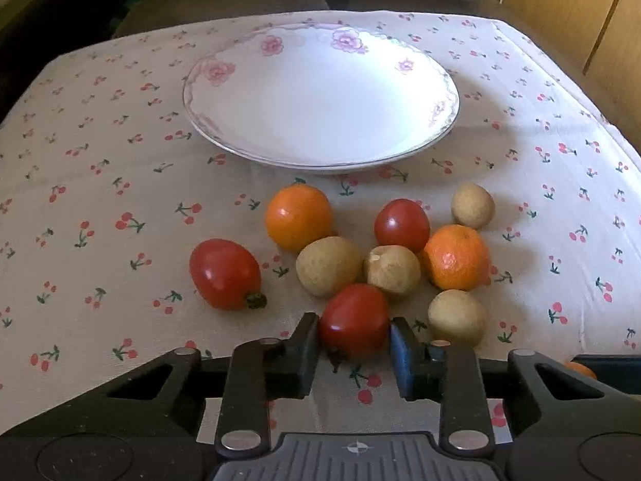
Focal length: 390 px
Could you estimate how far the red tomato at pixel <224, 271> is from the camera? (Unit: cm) 15.9cm
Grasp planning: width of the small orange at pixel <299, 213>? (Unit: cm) 3.3cm
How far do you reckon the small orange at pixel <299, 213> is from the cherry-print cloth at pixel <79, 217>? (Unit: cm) 14.2cm
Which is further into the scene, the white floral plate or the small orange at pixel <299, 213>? the white floral plate
